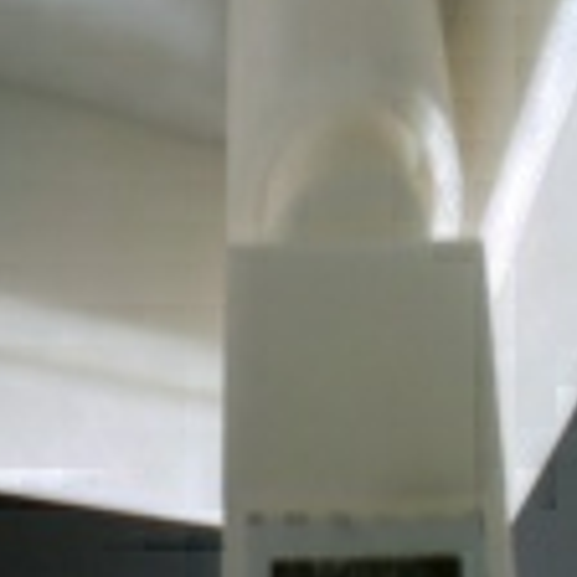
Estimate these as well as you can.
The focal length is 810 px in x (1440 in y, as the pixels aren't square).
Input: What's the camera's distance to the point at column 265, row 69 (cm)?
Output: Around 11.1 centimeters.
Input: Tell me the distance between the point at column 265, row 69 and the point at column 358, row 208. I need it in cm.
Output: Around 1.8 centimeters.
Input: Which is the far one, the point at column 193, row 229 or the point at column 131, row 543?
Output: The point at column 131, row 543.
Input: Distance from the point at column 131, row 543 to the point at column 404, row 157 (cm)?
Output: Around 11.6 centimeters.
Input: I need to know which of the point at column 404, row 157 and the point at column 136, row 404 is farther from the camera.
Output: The point at column 136, row 404.
